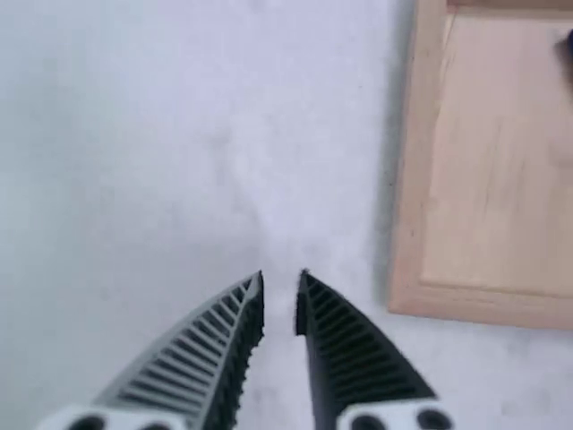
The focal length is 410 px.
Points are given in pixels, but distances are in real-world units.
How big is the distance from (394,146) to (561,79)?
62 millimetres

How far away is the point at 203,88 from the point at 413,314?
0.112 m

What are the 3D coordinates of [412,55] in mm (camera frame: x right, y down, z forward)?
(47, -54, 143)

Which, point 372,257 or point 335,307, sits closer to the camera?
point 335,307

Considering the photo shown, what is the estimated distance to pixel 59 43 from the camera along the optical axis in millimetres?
155

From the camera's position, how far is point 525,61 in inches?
5.63

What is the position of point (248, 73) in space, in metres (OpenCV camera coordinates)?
(-0.011, -0.051, 0.153)

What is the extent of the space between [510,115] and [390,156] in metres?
0.044

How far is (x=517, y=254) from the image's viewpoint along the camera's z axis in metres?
0.145

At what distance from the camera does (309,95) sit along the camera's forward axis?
152mm

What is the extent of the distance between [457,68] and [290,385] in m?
0.130

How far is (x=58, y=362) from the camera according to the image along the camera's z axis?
0.537 ft

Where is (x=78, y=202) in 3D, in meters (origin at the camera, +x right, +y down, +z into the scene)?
(-0.077, -0.003, 0.160)

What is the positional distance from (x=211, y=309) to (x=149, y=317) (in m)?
0.061

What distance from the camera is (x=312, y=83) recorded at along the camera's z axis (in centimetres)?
15.2

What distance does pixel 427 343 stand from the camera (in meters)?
0.149

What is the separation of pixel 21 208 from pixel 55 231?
1.6cm

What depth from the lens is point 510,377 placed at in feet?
0.484

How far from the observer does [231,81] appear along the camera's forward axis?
154mm

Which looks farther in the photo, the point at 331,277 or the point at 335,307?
the point at 331,277
